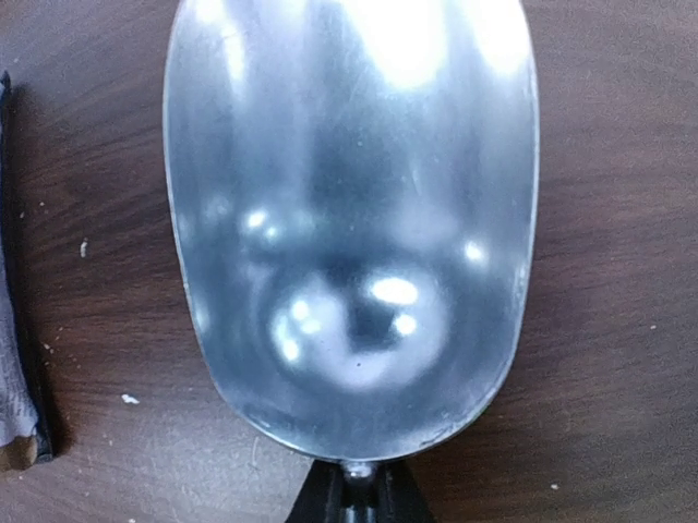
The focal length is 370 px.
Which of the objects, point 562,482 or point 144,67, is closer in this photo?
point 562,482

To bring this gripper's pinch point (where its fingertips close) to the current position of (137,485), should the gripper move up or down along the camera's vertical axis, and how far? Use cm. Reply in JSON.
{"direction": "down", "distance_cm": 4.2}

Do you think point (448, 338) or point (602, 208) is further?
point (602, 208)

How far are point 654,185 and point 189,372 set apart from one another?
180mm

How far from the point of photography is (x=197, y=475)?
0.378 ft

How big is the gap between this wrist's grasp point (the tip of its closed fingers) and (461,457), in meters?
0.035

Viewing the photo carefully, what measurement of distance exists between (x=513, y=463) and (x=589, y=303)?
57 millimetres

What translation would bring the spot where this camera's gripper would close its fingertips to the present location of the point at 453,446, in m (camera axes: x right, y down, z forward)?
(0.029, 0.004, 0.011)

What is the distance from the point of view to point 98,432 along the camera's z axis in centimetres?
12.4

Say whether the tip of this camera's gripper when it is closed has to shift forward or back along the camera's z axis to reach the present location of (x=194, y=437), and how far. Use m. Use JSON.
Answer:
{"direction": "forward", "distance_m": 0.025}

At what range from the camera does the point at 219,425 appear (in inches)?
4.56

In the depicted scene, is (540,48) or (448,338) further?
(540,48)

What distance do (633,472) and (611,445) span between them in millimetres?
18

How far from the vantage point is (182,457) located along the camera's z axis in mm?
117

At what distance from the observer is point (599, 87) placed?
0.106m

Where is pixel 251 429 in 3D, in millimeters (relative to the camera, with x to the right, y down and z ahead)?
(-35, 58, 114)

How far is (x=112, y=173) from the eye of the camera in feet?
0.442

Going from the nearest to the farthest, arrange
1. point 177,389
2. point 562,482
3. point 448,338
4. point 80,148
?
1. point 448,338
2. point 562,482
3. point 177,389
4. point 80,148

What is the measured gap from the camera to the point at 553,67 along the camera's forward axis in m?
0.110

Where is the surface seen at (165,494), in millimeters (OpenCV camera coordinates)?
(-78, 96, 117)

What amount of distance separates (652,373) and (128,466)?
0.678 feet

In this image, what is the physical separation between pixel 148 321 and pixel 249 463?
0.064m

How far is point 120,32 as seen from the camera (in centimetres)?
14.7

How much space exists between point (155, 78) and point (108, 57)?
0.161ft

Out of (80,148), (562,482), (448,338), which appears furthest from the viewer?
(80,148)

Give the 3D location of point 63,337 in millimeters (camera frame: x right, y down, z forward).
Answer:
(-134, 36, 132)

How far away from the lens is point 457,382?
60mm
